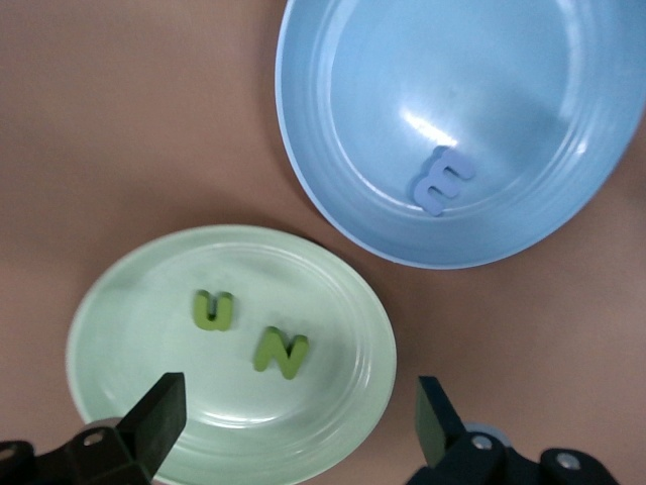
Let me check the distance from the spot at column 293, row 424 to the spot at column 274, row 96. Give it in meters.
The straight-line distance between the spot at column 293, row 424 and the spot at column 274, row 96 is 0.215 m.

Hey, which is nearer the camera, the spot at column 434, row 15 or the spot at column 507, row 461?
Checking the spot at column 434, row 15 against the spot at column 507, row 461, the one with less depth is the spot at column 507, row 461.

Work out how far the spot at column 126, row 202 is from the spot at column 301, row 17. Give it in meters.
The actual distance between the spot at column 126, row 202 and the spot at column 301, row 17 is close to 0.134 m.

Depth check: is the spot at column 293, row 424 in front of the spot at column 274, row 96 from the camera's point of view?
nope

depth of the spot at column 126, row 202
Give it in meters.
Seen from the camera, the spot at column 126, row 202 lies at a depth of 0.217 m.

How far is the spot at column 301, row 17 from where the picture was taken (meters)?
The estimated depth of the spot at column 301, row 17 from the camera is 0.177 m.

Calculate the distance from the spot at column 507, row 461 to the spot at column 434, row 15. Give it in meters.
distance from the spot at column 507, row 461 to the spot at column 434, row 15 is roughly 0.195 m

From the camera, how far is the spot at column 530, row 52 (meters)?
In camera coordinates, the spot at column 530, row 52 has a depth of 0.204 m.

